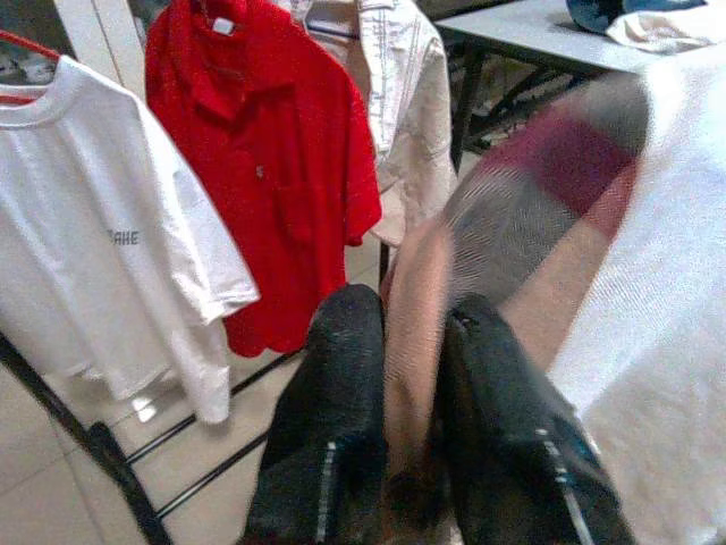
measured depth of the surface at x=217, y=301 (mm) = 556
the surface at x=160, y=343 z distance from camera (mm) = 659
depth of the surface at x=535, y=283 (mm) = 106
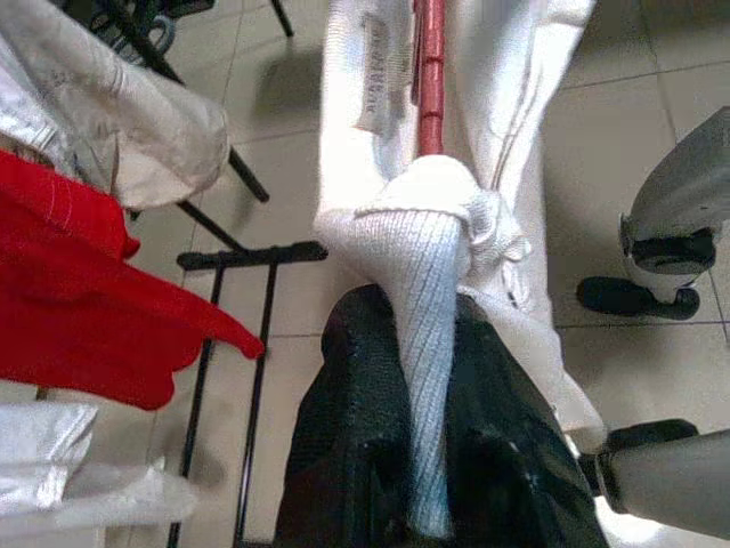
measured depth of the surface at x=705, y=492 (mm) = 331
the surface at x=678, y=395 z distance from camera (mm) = 752
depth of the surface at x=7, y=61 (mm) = 461
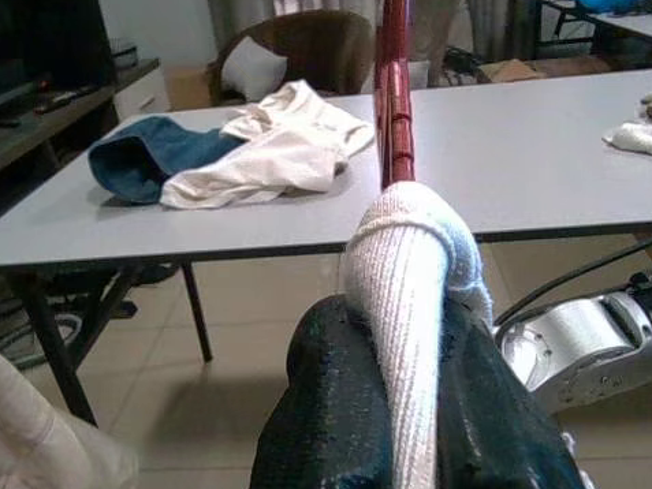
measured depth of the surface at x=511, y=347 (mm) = 319
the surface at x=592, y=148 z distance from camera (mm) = 848
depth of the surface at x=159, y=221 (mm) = 788
